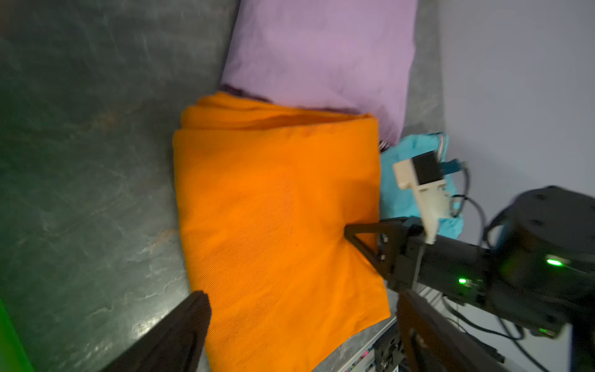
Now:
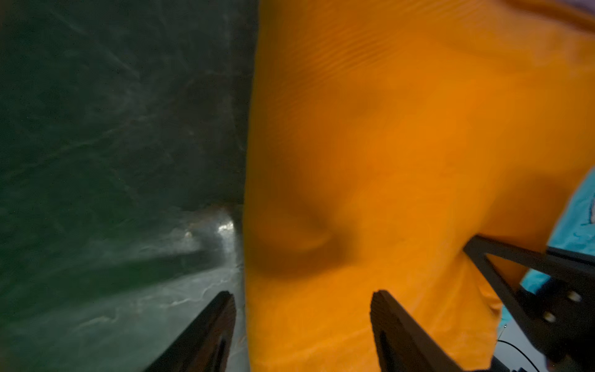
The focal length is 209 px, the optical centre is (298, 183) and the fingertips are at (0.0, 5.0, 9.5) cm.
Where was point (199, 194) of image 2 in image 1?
[157, 226]
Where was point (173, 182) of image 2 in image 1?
[143, 222]
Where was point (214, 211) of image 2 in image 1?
[166, 235]
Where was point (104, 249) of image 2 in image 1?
[107, 263]
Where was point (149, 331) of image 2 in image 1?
[130, 317]
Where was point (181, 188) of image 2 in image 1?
[147, 224]
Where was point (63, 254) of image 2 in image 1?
[86, 267]
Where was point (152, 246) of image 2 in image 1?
[132, 259]
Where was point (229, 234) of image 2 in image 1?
[176, 248]
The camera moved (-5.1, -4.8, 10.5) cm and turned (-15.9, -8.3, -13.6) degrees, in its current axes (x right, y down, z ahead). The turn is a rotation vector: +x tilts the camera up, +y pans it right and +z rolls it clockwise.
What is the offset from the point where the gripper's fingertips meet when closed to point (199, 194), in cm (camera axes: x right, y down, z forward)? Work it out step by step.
In image 1: (157, 226)
Lens distortion: small
Without the rotation = (157, 226) rotated by (15.9, 8.3, 13.6) degrees = (198, 139)
Disparity in y = 139 - 194 = -55 px
Pixels from centre = 139 - 183 = -44 px
Depth = (focal length * move down - pixels from centre * move ahead) / disparity = (209 * (-4.8) - (-44) * 10.5) / (-55) = (-1003.2 - (-462)) / (-55) = -541.2 / (-55) = 9.8 cm
Right of the camera = (x - centre x) * depth / focal length = (199 - 298) * 9.8 / 209 = -4.6 cm
Down from the camera = (y - centre y) * depth / focal length = (194 - 183) * 9.8 / 209 = 0.5 cm
Offset = (right, down, depth) - fingertips = (-4.6, 0.5, 9.8) - (0.0, 5.0, 9.5) = (-4.6, -4.5, 0.3) cm
Between the fingers? no
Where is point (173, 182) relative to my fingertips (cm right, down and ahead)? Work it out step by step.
In image 1: (143, 222)
Lens distortion: small, but non-square pixels can throw off triangulation
Depth: about 8.5 cm
Right of the camera = (x - centre x) * depth / focal length = (173 - 298) * 8.5 / 209 = -5.1 cm
Down from the camera = (y - centre y) * depth / focal length = (182 - 183) * 8.5 / 209 = 0.0 cm
Offset = (right, down, depth) - fingertips = (-5.1, 0.0, 8.5) - (0.0, 5.0, 9.5) = (-5.1, -5.0, -1.0) cm
Between the fingers? no
